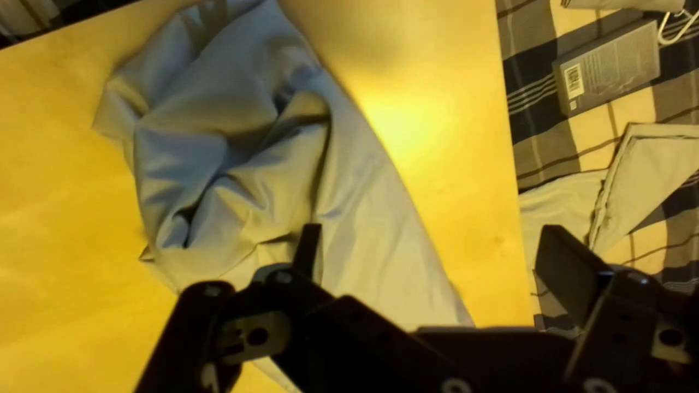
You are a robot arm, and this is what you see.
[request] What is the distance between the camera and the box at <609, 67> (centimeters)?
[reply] 70.9 cm.
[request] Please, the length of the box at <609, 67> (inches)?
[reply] Approximately 7.2 in.
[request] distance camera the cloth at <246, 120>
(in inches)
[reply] Approximately 10.3 in.
